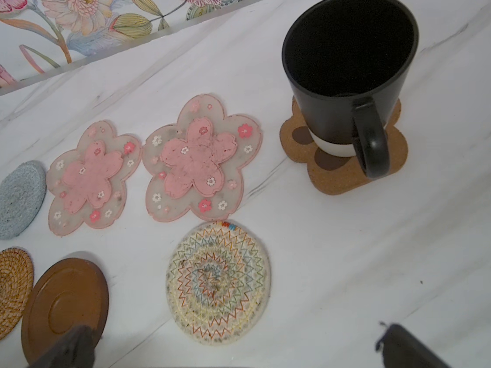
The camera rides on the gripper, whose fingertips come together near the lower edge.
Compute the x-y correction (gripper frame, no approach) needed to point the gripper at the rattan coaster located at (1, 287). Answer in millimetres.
288mm left / 199mm down

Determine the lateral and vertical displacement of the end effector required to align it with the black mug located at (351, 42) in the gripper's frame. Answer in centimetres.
10.0cm right / 7.0cm up

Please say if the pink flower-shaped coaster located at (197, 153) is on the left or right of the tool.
left

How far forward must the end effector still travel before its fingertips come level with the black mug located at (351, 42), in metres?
~0.199m

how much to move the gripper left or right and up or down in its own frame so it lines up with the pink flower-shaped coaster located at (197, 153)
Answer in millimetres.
39mm left / 47mm down

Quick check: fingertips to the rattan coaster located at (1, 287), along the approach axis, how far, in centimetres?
~21.1cm

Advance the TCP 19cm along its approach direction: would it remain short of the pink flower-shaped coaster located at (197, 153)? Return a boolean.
true

